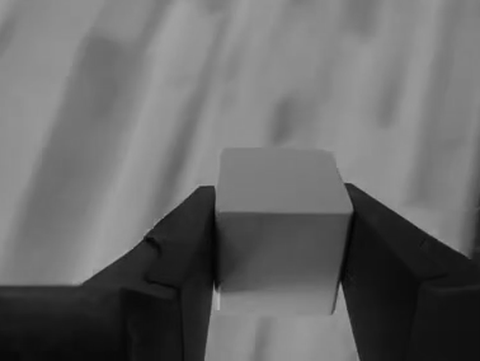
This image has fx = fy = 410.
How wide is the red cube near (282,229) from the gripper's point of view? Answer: 28 mm
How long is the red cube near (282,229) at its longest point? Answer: 41 mm
